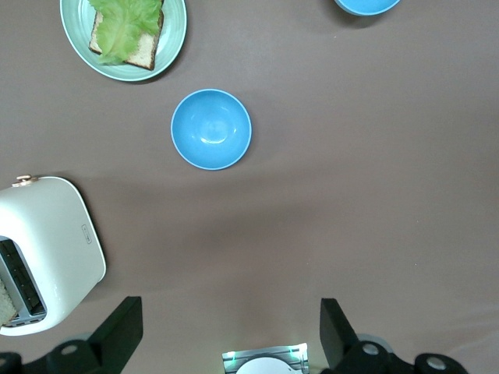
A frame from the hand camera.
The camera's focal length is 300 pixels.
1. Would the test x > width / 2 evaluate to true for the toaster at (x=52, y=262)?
no
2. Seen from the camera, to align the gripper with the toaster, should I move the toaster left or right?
right
